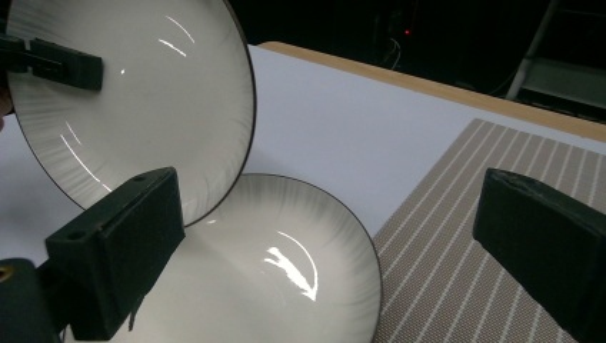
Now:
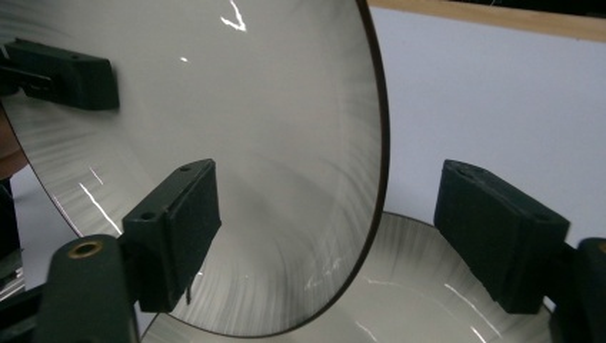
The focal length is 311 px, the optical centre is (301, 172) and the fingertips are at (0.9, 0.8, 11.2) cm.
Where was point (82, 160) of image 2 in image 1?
[59, 127]
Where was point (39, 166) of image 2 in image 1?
[26, 127]
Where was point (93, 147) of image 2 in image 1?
[73, 121]
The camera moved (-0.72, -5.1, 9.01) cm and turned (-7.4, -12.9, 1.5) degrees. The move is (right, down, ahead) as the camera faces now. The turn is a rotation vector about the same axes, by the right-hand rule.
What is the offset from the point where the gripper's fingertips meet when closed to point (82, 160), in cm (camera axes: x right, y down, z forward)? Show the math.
Match in image 1: (59, 127)
Lens distortion: small
Corrected for the turn = (59, 127) rotated by (7.4, 12.9, -1.5) degrees = (151, 99)
Shift in x = 151 - 82 = 69 px
Pixels from centre = 151 - 301 = -150 px
Depth = (focal length × move right - pixels from centre × move ahead) / shift = (311 × (-0.72) - (-150) × 9.01) / 69 = (-223.92 - (-1351.5)) / 69 = 1127.58 / 69 = 16.3 cm
Right of the camera ≈ -11.6 cm
Down from the camera ≈ -0.6 cm
Offset = (right, down, depth) - fingertips = (-11.6, -0.6, 16.3) - (0.9, 0.8, 11.2) = (-12.5, -1.4, 5.1) cm
If I closed now, would that point be between the fingertips? no
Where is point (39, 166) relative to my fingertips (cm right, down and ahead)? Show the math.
Match in image 1: (26, 127)
Lens distortion: small
Corrected for the turn = (26, 127) rotated by (7.4, 12.9, -1.5) degrees = (126, 100)
Shift in x = 126 - 39 = 87 px
Pixels from centre = 126 - 301 = -175 px
Depth = (focal length × move right - pixels from centre × move ahead) / shift = (311 × (-0.72) - (-175) × 9.01) / 87 = (-223.92 - (-1576.75)) / 87 = 1352.83 / 87 = 15.5 cm
Right of the camera ≈ -13.2 cm
Down from the camera ≈ -0.3 cm
Offset = (right, down, depth) - fingertips = (-13.2, -0.3, 15.5) - (0.9, 0.8, 11.2) = (-14.1, -1.1, 4.3) cm
If I closed now, would that point be between the fingertips? no
